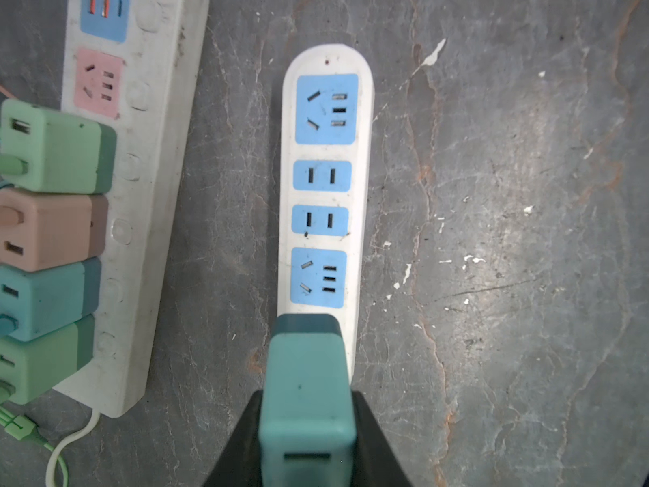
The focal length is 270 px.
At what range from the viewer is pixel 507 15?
0.522ft

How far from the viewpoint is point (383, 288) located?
19.1cm

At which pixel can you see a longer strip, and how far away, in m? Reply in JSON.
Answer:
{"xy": [141, 211], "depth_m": 0.175}

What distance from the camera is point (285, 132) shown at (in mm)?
157

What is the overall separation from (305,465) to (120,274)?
0.607 feet

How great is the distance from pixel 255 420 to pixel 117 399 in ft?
0.668

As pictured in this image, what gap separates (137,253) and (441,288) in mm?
209

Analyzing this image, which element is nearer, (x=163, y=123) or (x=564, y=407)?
(x=163, y=123)

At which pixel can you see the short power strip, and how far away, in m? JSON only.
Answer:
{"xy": [324, 190], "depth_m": 0.158}

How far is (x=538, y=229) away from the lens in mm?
173

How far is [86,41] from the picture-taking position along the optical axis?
16.2cm

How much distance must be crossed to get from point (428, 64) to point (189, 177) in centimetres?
17.5

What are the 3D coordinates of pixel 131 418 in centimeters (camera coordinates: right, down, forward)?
(-18.1, 15.2, 24.0)

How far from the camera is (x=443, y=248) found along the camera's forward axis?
18.2 centimetres

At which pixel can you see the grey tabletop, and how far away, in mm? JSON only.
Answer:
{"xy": [512, 253], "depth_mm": 177}

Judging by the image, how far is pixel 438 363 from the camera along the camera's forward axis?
19.4cm

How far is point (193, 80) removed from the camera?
0.594 ft

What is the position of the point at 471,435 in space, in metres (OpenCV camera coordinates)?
(0.104, 0.128, 0.198)

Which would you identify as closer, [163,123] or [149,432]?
[163,123]
